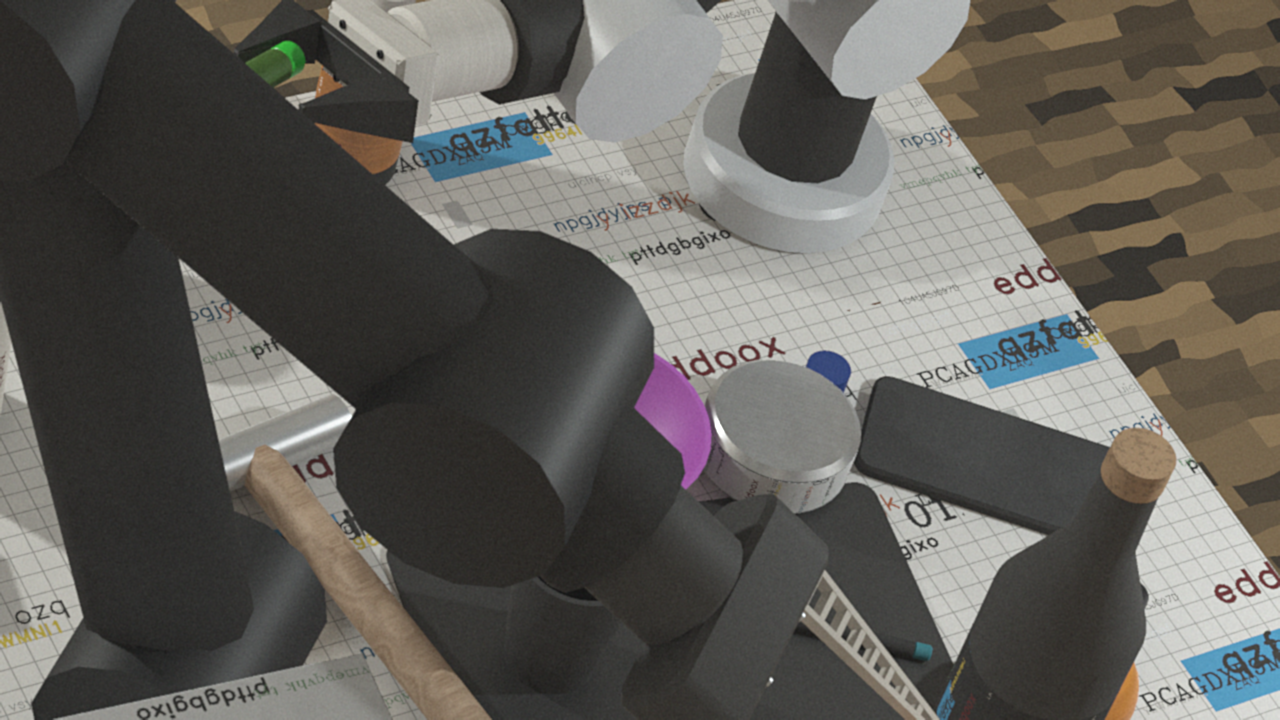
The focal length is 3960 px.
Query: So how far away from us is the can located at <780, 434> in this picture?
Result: 2.1 m
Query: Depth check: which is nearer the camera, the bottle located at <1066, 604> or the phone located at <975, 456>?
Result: The bottle
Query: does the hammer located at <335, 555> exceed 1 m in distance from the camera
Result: Yes
